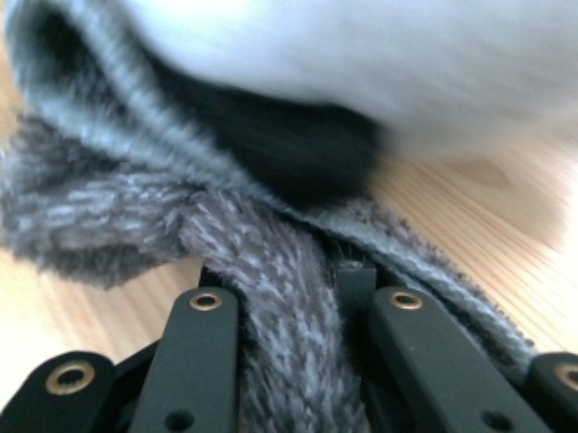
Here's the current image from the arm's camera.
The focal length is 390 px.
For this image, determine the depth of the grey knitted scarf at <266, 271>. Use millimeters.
Relative to the camera, the grey knitted scarf at <266, 271> sits at a depth of 75 mm.
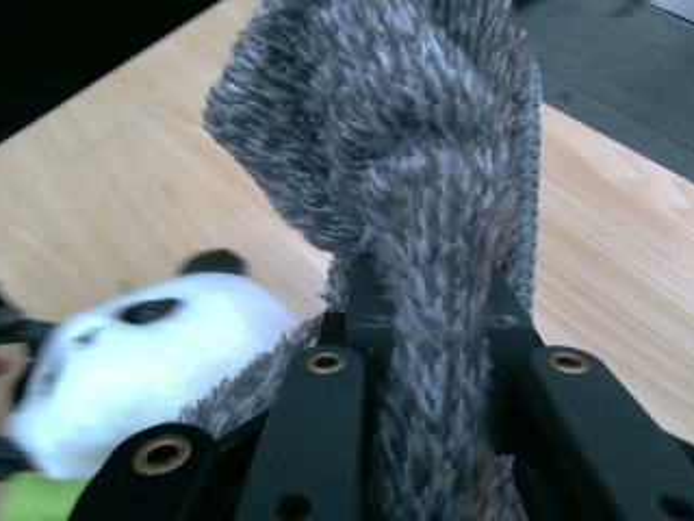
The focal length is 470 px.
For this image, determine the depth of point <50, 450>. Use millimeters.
Relative to the camera, point <50, 450> sits at a depth of 183 mm.
